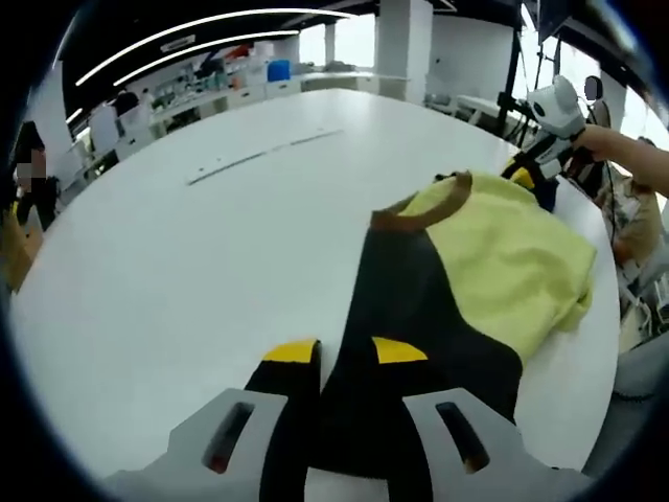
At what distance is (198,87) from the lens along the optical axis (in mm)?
3375

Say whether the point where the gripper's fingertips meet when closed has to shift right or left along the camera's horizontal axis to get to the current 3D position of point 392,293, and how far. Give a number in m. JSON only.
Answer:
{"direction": "right", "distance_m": 0.035}

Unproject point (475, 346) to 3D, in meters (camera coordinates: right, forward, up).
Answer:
(0.077, 0.105, -0.059)

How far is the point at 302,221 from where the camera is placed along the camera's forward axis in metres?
0.201

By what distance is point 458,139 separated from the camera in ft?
1.315

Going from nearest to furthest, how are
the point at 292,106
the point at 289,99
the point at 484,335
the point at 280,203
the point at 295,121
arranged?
the point at 484,335
the point at 280,203
the point at 295,121
the point at 292,106
the point at 289,99

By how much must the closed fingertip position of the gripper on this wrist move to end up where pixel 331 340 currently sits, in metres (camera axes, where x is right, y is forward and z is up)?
(-0.005, 0.002, -0.006)

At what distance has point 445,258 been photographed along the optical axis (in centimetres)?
15.4

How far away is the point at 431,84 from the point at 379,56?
3.786 ft

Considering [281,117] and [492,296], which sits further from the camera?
[281,117]

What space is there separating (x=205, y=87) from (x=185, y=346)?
5.953 m

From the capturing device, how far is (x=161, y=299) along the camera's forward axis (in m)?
0.136

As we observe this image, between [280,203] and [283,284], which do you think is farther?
[280,203]

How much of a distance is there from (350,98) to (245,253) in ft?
2.398

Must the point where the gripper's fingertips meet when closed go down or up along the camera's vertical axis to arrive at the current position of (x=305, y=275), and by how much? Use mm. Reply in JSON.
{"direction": "up", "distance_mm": 29}

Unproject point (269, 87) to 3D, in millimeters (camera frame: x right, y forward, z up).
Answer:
(-733, 1679, 1564)

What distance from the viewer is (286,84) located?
5.776 feet

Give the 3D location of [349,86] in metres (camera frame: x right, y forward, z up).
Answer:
(0.076, 2.350, 2.090)

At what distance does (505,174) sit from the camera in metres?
0.254

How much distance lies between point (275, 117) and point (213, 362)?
0.563 metres

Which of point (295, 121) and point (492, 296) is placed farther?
point (295, 121)

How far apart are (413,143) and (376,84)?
2934mm

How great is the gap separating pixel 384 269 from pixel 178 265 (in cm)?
18.1

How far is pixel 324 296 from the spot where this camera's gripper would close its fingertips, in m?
0.031

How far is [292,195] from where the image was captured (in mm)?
231

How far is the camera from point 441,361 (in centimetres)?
10.4

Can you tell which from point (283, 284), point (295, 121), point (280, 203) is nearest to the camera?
point (283, 284)
